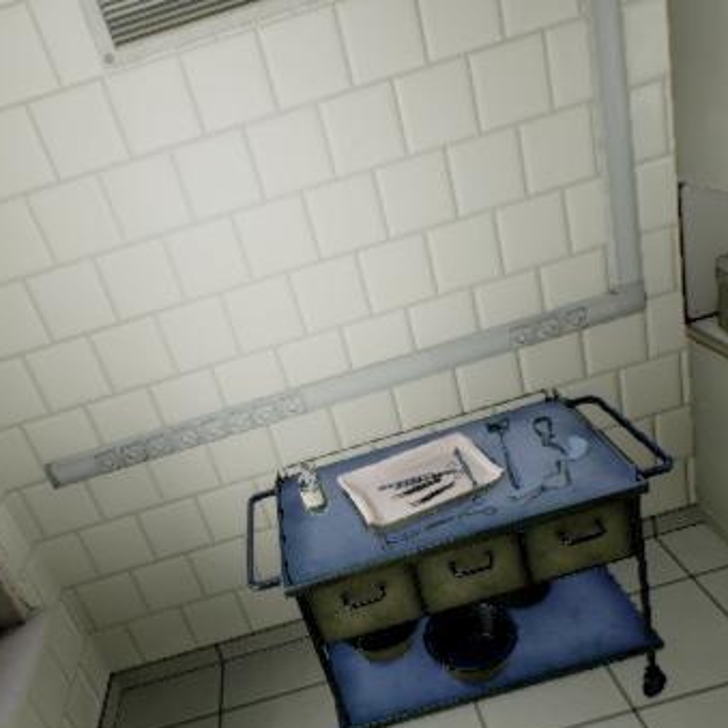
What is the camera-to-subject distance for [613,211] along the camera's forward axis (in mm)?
2512

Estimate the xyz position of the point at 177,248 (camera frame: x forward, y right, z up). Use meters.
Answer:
(2.35, -0.65, 0.39)

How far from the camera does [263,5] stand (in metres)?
2.14

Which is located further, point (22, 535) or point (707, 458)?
point (707, 458)

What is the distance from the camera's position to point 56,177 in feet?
7.26

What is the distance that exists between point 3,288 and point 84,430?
58 centimetres

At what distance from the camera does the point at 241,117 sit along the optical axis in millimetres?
2246

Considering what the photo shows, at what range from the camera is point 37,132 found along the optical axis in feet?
7.08

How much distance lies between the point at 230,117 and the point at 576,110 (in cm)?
115

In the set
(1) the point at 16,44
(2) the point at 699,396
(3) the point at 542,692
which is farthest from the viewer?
(2) the point at 699,396

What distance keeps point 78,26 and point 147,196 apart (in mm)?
514

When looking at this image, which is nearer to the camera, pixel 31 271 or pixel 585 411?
pixel 31 271

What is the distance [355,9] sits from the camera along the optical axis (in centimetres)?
220

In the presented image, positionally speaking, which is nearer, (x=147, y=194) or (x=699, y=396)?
(x=147, y=194)

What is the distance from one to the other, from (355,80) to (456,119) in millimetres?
357

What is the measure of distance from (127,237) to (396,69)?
1.03 meters

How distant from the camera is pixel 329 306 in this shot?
251 cm

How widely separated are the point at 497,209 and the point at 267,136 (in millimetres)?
830

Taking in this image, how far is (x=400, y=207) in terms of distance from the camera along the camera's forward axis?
243 centimetres

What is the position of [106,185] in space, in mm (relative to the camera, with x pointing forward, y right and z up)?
(2246, -852, 577)

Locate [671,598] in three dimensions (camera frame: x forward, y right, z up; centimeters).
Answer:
(275, 121, -94)

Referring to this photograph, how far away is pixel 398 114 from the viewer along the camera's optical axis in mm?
2324

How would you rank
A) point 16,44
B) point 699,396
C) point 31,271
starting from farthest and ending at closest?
point 699,396
point 31,271
point 16,44
